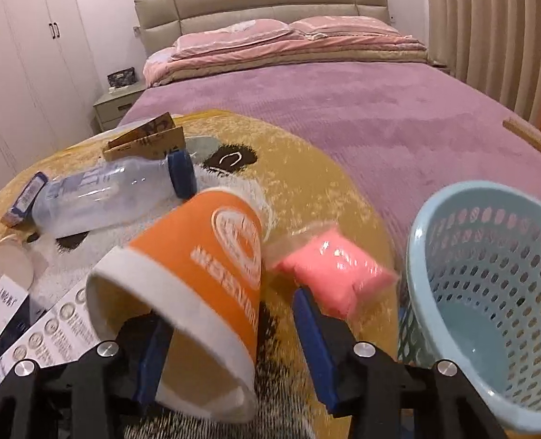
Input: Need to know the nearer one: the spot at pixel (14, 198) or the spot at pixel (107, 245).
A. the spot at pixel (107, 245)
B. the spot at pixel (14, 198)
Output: A
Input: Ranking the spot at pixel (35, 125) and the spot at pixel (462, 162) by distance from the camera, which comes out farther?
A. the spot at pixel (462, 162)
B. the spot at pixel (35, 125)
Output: B
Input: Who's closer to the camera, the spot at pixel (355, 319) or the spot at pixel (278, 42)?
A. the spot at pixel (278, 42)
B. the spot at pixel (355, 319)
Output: B
